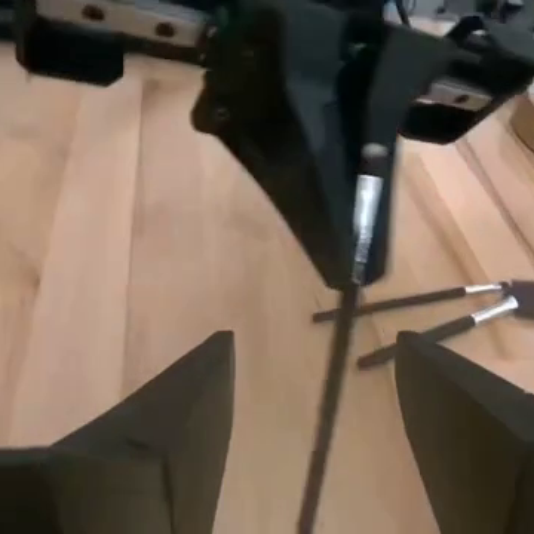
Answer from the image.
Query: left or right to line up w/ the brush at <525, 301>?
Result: right
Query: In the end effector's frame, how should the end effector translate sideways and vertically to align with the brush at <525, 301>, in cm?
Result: 15.1 centimetres right, 7.2 centimetres down
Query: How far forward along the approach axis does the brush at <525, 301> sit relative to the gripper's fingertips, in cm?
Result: 18.6 centimetres
